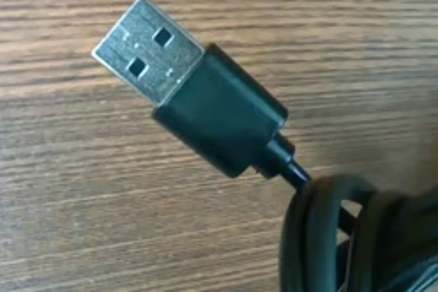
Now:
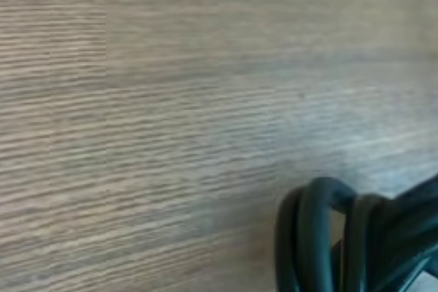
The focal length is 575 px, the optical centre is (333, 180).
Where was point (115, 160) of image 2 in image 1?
[328, 1]
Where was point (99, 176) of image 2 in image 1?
[309, 18]
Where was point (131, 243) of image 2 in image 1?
[334, 104]
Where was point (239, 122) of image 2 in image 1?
out of view
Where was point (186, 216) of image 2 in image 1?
[398, 84]
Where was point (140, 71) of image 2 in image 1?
out of view
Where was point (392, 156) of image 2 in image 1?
out of view
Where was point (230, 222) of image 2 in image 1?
out of view
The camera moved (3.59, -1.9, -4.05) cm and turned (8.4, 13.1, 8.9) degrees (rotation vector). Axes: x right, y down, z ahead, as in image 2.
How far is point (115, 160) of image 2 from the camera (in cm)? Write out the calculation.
In image 1: (328, 1)
Lens distortion: small
Corrected for the turn = (328, 1) rotated by (-8.4, -13.1, -8.9) degrees = (175, 99)
Disparity in y = 99 - 160 = -61 px
Pixels from centre = 99 - 180 = -81 px
Depth = (focal length · move down - pixels from centre · move ahead) / disparity = (575 · (-1.9) - (-81) · (-4.05)) / (-61) = (-1092.5 - 328.05) / (-61) = -1420.55 / (-61) = 23.3 cm
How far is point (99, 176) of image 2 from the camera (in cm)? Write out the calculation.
In image 1: (309, 18)
Lens distortion: small
Corrected for the turn = (309, 18) rotated by (-8.4, -13.1, -8.9) degrees = (158, 117)
Disparity in x = 158 - 99 = 59 px
Pixels from centre = 158 - 333 = -175 px
Depth = (focal length · move right - pixels from centre · move ahead) / disparity = (575 · 3.59 - (-175) · (-4.05)) / 59 = (2064.25 - 708.75) / 59 = 1355.5 / 59 = 23.0 cm
